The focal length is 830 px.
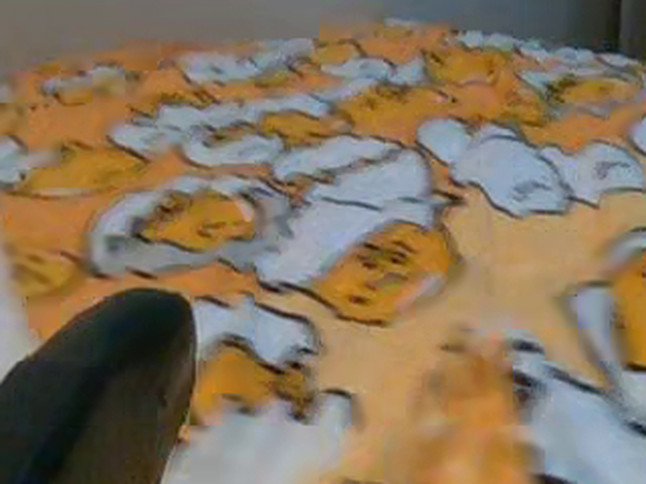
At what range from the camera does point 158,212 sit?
2.428 feet

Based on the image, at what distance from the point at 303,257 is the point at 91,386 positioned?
55.4cm

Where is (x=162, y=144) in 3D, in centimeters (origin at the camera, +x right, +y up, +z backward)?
(-17.5, 10.7, -92.5)

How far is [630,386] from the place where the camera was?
0.43 m

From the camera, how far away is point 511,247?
0.60 m

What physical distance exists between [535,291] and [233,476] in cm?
24.3

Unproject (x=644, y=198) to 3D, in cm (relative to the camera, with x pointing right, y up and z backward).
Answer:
(26.3, 3.5, -65.5)

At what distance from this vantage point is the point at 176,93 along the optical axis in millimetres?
1114

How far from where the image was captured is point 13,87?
1225mm

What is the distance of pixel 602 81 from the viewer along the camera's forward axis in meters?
0.98

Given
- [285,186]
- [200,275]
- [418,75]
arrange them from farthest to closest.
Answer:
1. [418,75]
2. [285,186]
3. [200,275]

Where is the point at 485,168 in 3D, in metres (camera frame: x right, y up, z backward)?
(0.149, 0.067, -0.747)

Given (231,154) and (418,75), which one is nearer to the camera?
(231,154)

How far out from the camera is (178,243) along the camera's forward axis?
0.68m

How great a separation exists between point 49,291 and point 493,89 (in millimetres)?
578

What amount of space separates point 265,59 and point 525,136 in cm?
56.6

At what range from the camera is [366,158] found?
819mm

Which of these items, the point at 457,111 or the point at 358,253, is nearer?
the point at 358,253

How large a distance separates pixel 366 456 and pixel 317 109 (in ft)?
2.29

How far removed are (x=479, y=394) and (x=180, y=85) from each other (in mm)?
868

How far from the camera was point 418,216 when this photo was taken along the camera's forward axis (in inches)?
26.40

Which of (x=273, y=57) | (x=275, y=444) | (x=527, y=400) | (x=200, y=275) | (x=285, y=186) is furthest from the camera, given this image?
(x=273, y=57)
